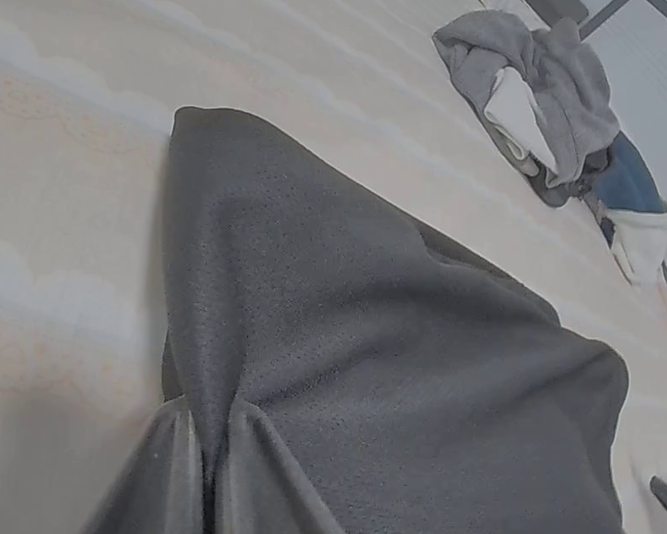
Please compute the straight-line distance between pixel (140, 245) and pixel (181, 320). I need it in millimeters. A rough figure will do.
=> I get 30 millimetres.
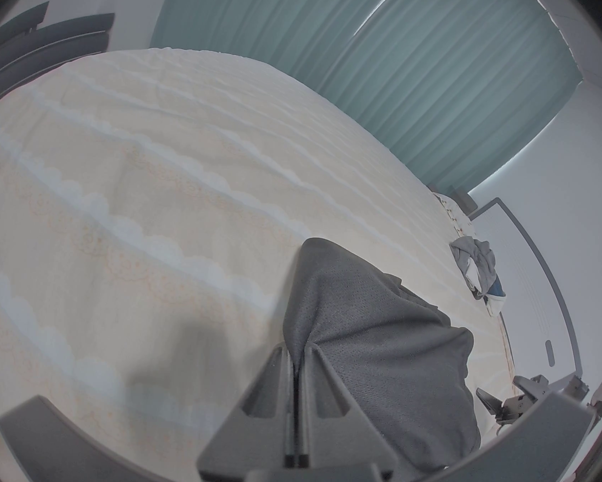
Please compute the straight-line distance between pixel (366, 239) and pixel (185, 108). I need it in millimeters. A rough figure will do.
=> I get 285 millimetres.
